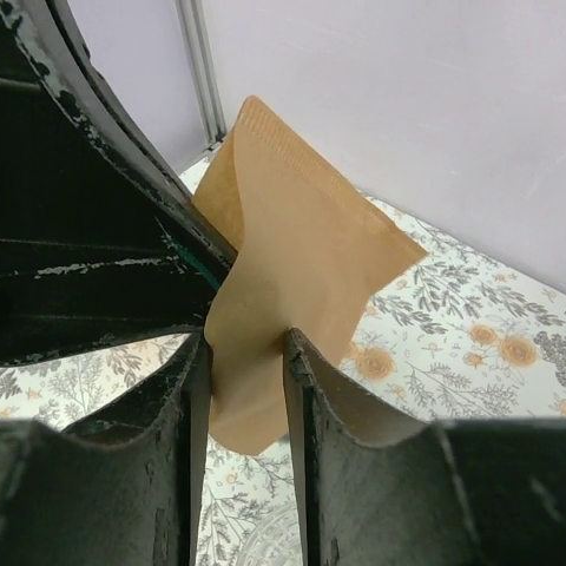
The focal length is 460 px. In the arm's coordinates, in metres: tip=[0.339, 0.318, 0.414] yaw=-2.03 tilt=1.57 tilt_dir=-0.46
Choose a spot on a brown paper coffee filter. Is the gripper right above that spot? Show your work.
Brown paper coffee filter: at (317, 248)
Where the gripper would land: (247, 339)
Gap right in the image ≈ 0.025 m
Gap up in the image ≈ 0.020 m
Image right, in the arm's axes = (cos(yaw), sin(yaw)) = (cos(-2.03), sin(-2.03)) = (-0.443, -0.896)
Image up, in the arm's axes = (-sin(yaw), cos(yaw)) = (0.896, -0.443)
Move = gap right × image right + gap up × image up = 0.025 × (-0.443, -0.896) + 0.020 × (0.896, -0.443) = (0.007, -0.031) m
Target = tip + move = (0.339, 0.318) + (0.007, -0.031) = (0.346, 0.287) m
Length of the move = √(0.007² + (-0.031)²) = 0.032 m
Lined up (within 0.02 m)? 0.032 ≥ 0.02, so no
